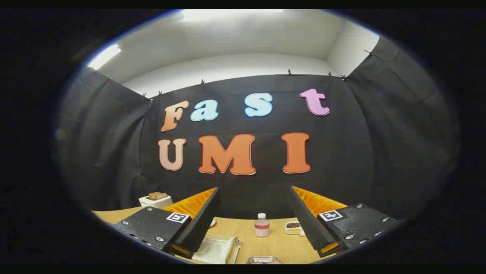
In camera coordinates, the small bottle at (x=261, y=225) has a depth of 51.9 centimetres.
The real-world distance between the spot at pixel (x=184, y=77) and the small bottle at (x=261, y=225) is approximately 191.2 centimetres.
Checking the spot at pixel (x=259, y=80) against the spot at pixel (x=244, y=214), the farther from the camera turns out to be the spot at pixel (x=259, y=80).
Of the spot at pixel (x=234, y=178) and the spot at pixel (x=184, y=77), nearest the camera position is the spot at pixel (x=234, y=178).
The depth of the spot at pixel (x=168, y=72) is 157.8 centimetres.
